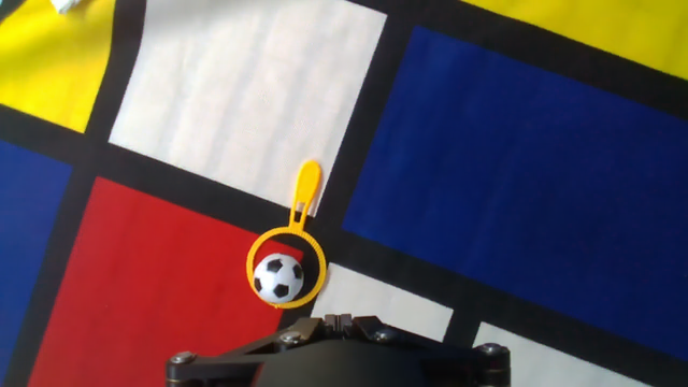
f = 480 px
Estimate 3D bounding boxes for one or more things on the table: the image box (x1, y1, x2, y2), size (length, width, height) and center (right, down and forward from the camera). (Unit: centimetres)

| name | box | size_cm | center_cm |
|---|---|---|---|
| black and white ball | [254, 254, 303, 304] | [3.3, 3.2, 3.4] | [-4.4, 5.9, 34.8] |

